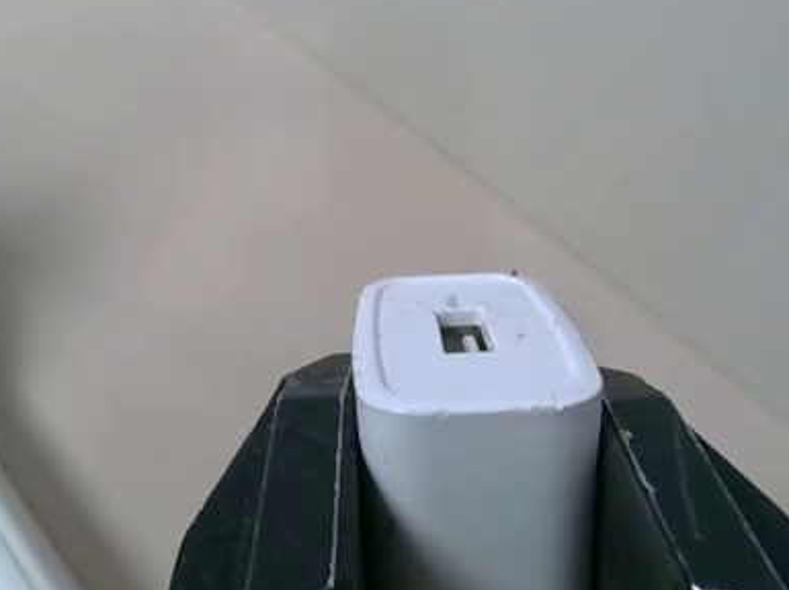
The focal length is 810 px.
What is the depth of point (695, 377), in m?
0.259
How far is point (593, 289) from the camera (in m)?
0.277
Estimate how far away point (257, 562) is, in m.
0.060
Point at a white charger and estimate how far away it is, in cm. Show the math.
Pixel: (474, 373)
Opposite edges: (386, 521), (591, 521)
Span in the image = 591 - 386 = 205 px
True span ≈ 1.9 cm
Distance from the camera = focal length · true span / span in the image = 810 · 1.9 / 205 = 7.5 cm
